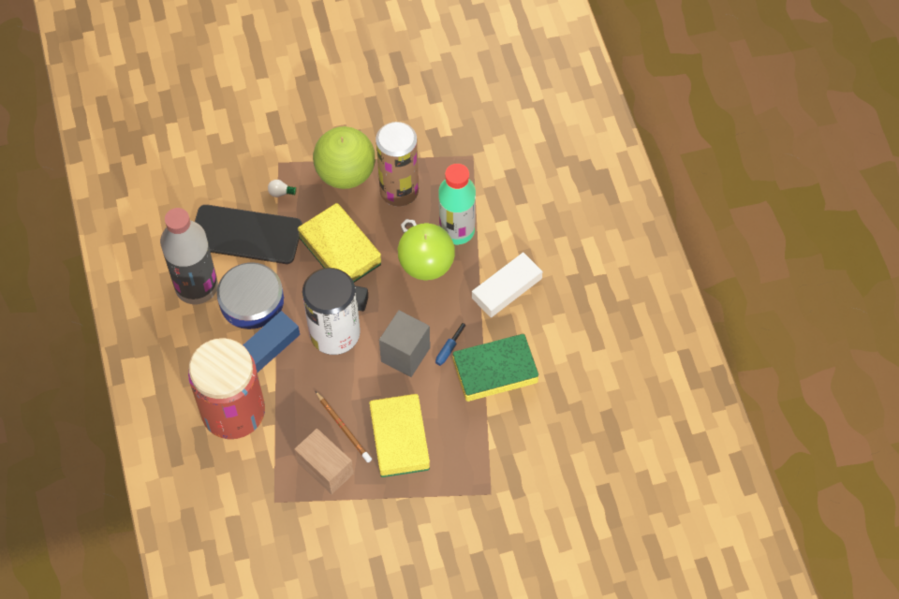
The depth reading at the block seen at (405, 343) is 208 cm.
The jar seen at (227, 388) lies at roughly 198 cm from the camera.
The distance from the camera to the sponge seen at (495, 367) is 211 cm.
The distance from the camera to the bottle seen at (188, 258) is 208 cm.
